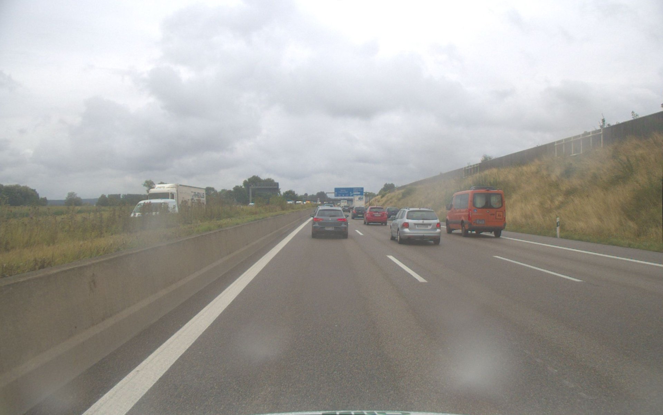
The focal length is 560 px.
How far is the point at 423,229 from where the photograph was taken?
2133 cm

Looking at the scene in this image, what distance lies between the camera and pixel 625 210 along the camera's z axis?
31.0 metres

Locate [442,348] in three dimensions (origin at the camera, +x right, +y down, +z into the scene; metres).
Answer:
(1.15, 1.50, 6.08)

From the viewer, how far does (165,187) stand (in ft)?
202

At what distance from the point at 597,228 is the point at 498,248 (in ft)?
47.0

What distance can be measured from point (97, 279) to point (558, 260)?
1412 cm

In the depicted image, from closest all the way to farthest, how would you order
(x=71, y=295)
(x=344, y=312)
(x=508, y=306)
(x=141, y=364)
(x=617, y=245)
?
(x=71, y=295)
(x=141, y=364)
(x=344, y=312)
(x=508, y=306)
(x=617, y=245)

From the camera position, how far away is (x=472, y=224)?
27.8 meters

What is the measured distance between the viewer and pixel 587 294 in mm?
10086

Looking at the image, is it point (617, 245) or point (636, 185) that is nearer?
point (617, 245)

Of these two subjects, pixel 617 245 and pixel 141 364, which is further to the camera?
pixel 617 245

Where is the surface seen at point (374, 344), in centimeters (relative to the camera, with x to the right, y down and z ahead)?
(42, 149, 622)

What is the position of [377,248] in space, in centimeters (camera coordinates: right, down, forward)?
(150, 155, 2052)

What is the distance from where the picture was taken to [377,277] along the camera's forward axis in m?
12.1

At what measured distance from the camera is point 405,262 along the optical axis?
50.3 ft

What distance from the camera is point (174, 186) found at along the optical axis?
62.1 meters

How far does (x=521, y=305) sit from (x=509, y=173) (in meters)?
63.5

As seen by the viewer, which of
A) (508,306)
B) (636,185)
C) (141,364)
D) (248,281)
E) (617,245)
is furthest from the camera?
(636,185)

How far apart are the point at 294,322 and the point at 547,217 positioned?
37384 mm

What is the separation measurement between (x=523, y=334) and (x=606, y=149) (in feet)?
151

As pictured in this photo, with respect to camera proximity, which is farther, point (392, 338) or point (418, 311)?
point (418, 311)

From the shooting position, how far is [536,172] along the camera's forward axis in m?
59.7

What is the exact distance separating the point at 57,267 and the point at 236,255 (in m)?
8.57
